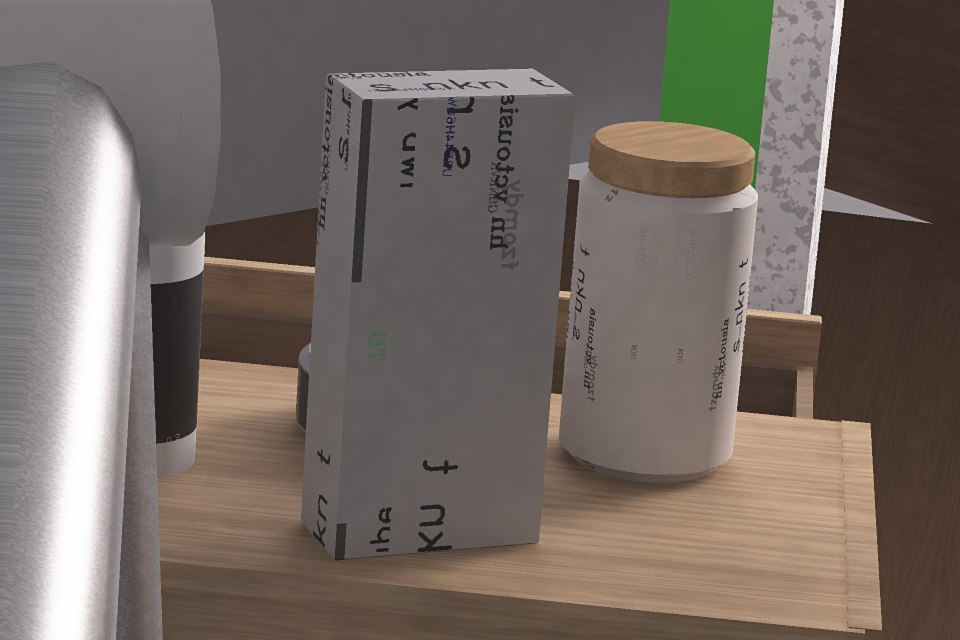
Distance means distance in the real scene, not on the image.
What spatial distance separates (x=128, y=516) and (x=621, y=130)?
35.1 cm

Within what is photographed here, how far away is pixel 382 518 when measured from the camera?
1211 millimetres

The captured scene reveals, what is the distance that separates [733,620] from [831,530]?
0.11 m

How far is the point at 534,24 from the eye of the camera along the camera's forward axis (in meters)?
5.89

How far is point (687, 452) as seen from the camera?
130.6cm

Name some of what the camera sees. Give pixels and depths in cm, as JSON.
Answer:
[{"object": "jar", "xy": [658, 301], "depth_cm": 128.3}]

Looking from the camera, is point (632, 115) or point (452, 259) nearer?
point (452, 259)

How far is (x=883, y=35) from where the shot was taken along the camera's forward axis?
5.86 m

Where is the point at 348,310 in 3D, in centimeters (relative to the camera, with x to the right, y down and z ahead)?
(-4.9, -0.4, 117.9)

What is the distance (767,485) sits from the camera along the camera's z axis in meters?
1.32

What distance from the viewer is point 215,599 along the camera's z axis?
47.25 inches

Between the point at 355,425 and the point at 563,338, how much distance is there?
0.42 meters

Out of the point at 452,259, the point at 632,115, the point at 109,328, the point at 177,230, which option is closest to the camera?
the point at 109,328

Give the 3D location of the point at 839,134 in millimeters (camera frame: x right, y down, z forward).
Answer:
(674, -348, 5979)

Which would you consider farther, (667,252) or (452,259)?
(667,252)

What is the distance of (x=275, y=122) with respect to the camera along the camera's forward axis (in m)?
5.54

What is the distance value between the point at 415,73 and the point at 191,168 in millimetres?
177

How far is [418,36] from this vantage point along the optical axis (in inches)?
224.70
